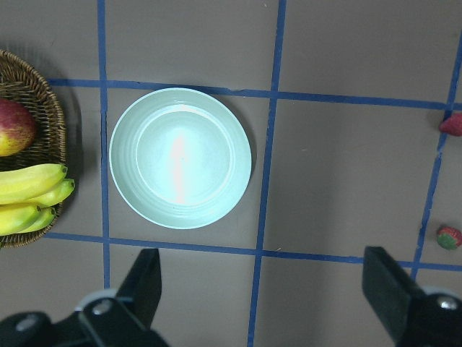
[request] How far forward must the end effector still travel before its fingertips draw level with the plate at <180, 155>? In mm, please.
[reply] Around 329mm.
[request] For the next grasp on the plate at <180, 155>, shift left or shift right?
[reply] Left.
